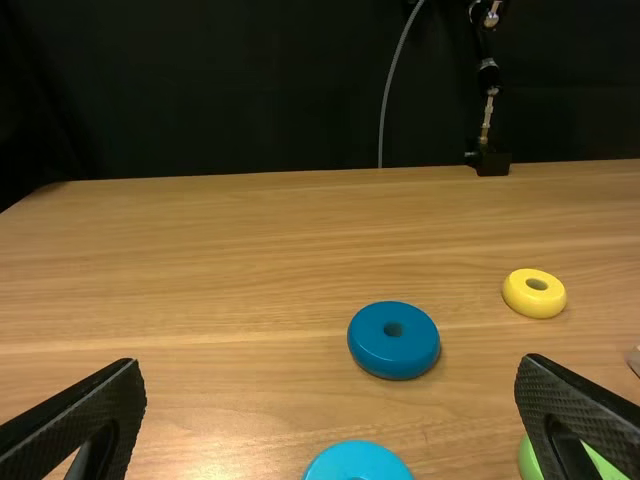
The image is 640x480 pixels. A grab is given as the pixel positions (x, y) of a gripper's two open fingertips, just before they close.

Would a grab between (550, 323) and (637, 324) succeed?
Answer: No

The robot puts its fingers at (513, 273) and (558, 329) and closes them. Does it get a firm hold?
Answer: Yes

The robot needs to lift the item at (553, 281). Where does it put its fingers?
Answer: [[489, 286], [578, 314]]

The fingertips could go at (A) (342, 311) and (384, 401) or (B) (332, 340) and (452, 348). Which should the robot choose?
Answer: B

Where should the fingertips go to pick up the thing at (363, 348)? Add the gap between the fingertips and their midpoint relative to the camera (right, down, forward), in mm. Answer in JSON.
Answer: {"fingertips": [[334, 337], [452, 353]], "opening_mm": 88, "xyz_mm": [51, 80, 291]}

